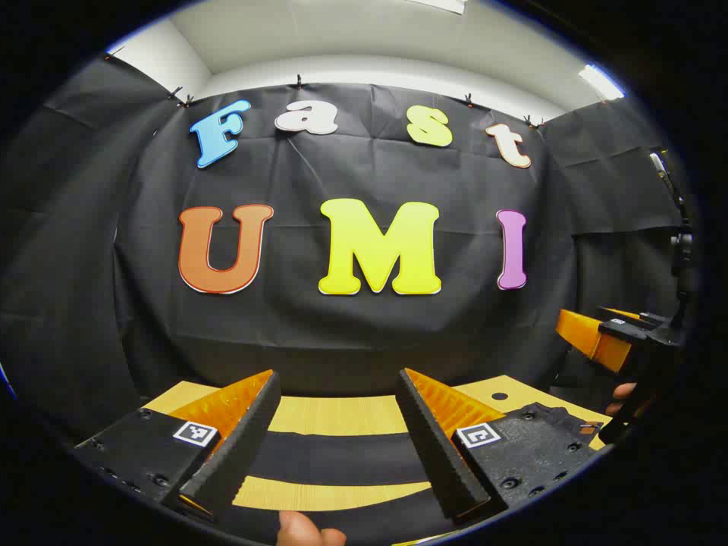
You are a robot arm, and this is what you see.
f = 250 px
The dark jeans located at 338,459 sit 31.2 cm from the camera.
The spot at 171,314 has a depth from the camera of 53.0 cm.
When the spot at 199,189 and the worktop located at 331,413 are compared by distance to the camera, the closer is the worktop located at 331,413.
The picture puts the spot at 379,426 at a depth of 44.2 cm.
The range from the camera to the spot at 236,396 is 9.8 cm.
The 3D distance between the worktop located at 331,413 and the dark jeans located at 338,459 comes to 19.0 cm.
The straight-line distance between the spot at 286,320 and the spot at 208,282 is 25.2 cm.
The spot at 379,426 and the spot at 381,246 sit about 50.8 cm from each other.
